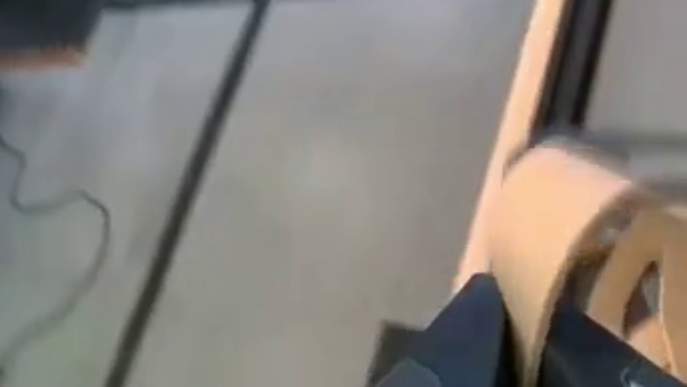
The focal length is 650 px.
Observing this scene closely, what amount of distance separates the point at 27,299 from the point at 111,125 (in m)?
0.56

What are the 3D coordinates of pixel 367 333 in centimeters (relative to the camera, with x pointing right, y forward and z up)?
(5.3, 132.0, -28.3)

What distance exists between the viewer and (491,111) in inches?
52.95

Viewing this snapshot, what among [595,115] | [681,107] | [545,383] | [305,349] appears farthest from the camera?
[305,349]

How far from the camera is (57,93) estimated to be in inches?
94.17

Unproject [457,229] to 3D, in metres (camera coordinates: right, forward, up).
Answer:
(0.232, 1.288, -0.073)

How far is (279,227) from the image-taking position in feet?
5.14

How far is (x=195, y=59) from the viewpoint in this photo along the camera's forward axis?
202.2 cm

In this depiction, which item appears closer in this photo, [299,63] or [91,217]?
[299,63]

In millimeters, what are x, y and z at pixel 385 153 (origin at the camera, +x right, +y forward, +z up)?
(100, 1469, 90)

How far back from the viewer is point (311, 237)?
1501mm

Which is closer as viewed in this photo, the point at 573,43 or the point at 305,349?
the point at 573,43

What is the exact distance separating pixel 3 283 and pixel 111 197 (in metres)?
0.46

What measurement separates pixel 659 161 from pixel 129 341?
1628 mm

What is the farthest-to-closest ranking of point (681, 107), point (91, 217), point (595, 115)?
point (91, 217)
point (595, 115)
point (681, 107)

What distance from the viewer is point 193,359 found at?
5.136 feet

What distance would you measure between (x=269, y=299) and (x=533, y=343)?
1.45 meters

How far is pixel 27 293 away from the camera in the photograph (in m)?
2.04

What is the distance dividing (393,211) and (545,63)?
3.528 ft

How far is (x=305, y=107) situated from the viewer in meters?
1.67

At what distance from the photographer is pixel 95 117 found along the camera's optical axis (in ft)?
7.23

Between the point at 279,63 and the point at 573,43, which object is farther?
the point at 279,63

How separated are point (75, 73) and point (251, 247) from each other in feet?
3.84
